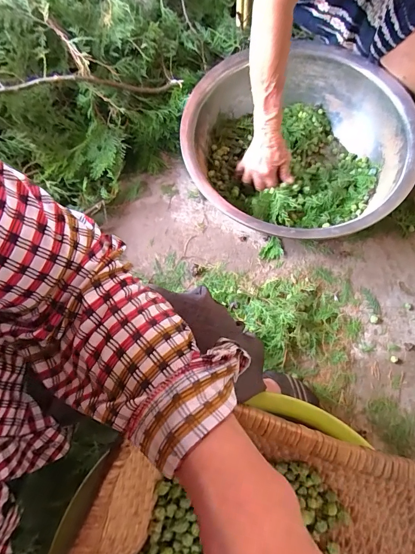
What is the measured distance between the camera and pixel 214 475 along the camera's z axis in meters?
0.16

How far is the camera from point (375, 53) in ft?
2.17

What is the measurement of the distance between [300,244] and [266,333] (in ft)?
0.70

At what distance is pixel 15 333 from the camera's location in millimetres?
231

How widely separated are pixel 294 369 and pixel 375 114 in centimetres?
56.1

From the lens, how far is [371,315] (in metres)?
0.67

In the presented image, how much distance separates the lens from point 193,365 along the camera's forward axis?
19.0 cm

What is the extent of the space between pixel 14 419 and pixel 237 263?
511 mm

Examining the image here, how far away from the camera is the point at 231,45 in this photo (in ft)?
2.48

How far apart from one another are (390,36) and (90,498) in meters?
0.85

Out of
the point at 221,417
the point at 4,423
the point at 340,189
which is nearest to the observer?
the point at 221,417

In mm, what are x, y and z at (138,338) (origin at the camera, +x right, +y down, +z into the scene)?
(-41, 37, 210)

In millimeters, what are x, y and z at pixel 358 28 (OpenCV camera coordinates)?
(296, -482, 651)

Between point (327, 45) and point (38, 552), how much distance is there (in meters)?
1.04

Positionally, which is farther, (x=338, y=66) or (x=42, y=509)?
(x=338, y=66)

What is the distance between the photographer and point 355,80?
71.8 centimetres

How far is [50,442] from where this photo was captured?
0.33 metres

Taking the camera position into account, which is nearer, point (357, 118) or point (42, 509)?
point (42, 509)

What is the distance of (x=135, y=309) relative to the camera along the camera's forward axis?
8.68 inches

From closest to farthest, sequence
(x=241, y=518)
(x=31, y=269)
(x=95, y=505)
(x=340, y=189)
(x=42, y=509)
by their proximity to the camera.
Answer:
(x=241, y=518)
(x=31, y=269)
(x=95, y=505)
(x=42, y=509)
(x=340, y=189)

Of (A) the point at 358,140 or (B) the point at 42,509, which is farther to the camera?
(A) the point at 358,140

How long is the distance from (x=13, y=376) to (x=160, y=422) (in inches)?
6.58

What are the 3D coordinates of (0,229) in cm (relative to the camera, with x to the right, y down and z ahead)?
(-11.3, -2.6, 19.7)
